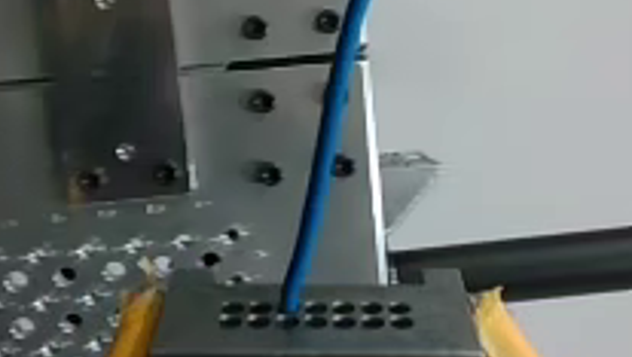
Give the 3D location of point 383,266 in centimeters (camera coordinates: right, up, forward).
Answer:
(2.9, -3.8, 39.2)

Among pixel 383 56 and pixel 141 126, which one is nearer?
pixel 141 126

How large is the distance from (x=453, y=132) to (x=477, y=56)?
0.117ft

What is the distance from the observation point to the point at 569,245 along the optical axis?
432mm

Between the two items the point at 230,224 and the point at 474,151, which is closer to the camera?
the point at 230,224

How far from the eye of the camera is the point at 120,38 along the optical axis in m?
0.363

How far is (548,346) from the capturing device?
0.431 meters

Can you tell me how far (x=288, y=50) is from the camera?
1.228 ft

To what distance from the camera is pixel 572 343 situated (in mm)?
431

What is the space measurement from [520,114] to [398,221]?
0.074m

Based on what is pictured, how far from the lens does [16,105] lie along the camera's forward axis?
0.367 metres

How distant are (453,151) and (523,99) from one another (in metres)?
0.039

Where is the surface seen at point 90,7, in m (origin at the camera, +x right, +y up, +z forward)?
(-0.089, 0.067, 0.361)

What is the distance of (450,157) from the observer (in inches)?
16.55

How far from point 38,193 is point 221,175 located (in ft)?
0.244

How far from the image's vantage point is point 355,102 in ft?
1.243

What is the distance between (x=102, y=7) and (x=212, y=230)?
10.0 centimetres

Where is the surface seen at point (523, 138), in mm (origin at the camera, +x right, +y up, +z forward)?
(95, 18, 421)

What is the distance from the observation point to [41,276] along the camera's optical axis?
37.7 cm

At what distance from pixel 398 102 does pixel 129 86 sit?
0.396 feet
